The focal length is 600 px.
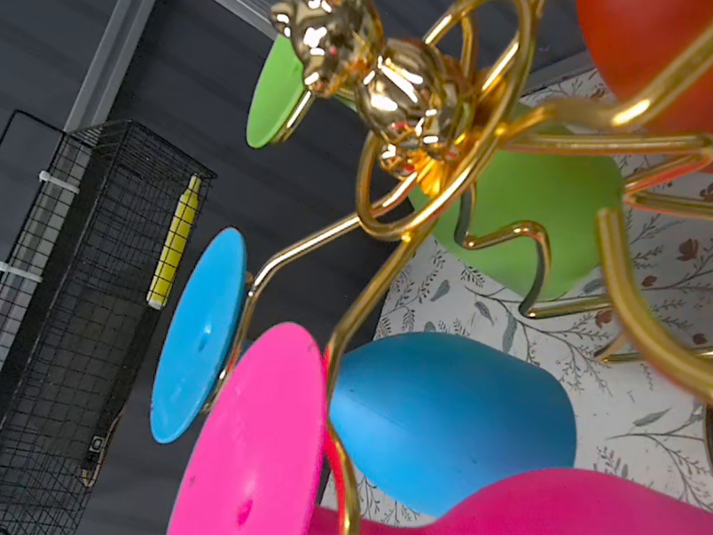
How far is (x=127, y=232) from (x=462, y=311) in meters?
0.36

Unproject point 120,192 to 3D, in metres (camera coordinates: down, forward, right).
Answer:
(-0.070, 0.645, -0.244)

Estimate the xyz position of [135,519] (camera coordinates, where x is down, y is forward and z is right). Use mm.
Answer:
(262, 650, -243)

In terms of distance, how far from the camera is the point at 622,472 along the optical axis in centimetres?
38.3

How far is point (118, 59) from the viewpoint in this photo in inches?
25.48

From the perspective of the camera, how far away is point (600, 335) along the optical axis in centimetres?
44.4

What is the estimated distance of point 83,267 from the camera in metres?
0.62

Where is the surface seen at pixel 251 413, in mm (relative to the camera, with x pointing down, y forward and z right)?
(33, 141, -25)

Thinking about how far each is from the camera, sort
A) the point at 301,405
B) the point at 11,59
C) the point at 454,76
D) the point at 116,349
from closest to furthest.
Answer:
the point at 301,405 < the point at 454,76 < the point at 116,349 < the point at 11,59

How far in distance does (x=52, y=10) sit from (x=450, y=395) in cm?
59.3

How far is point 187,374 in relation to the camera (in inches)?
8.54

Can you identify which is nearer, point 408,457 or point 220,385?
point 220,385

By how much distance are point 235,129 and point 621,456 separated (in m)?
0.54

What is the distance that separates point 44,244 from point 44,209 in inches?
1.23

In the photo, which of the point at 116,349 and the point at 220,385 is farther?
the point at 116,349

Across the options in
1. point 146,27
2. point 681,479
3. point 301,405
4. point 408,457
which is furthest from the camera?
point 146,27

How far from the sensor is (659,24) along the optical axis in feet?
0.71

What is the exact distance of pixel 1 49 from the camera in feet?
2.02

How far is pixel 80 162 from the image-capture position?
2.041ft

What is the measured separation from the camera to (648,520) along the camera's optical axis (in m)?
0.17

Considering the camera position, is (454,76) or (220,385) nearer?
(454,76)

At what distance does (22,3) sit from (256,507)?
65.6 cm

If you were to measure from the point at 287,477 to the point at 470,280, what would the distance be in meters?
0.52
